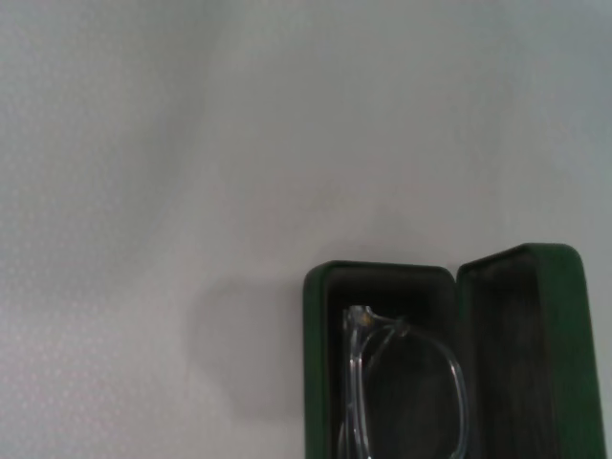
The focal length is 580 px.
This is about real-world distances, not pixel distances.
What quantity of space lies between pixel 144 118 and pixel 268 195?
0.055m

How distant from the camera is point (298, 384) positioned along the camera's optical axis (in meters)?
0.221

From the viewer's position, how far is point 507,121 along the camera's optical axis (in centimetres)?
30.9

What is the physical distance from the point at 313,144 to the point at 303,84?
28 millimetres

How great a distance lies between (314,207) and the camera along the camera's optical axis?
9.54 inches

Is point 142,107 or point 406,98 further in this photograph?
point 406,98

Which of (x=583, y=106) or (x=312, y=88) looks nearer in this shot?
(x=312, y=88)

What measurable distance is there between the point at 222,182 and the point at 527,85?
193 millimetres

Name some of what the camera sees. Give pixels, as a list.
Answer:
- clear glasses [402, 383]

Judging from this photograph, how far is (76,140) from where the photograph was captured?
0.663ft

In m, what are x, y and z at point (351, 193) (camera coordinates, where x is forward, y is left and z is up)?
(0.254, -0.017, 0.016)

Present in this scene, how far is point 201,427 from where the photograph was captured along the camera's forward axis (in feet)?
0.656

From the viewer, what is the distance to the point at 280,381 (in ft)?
0.714

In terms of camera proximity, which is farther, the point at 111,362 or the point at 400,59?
the point at 400,59

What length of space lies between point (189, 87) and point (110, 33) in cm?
3.4

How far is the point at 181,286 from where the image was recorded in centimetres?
20.7

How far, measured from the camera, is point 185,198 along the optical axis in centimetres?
21.5

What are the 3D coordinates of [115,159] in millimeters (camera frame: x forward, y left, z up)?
(207, 70, 25)
